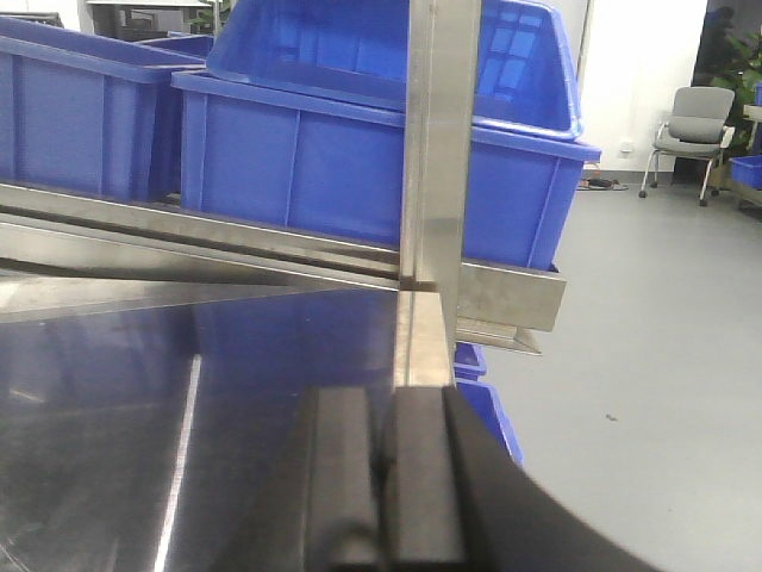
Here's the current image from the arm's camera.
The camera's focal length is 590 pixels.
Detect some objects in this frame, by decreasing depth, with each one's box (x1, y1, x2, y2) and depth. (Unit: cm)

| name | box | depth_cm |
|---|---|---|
| blue plastic bin | [138, 35, 214, 60] | 130.7 |
| blue plastic bin | [208, 0, 582, 141] | 92.7 |
| blue plastic bin | [173, 73, 600, 269] | 66.0 |
| blue plastic bin | [0, 18, 202, 200] | 64.5 |

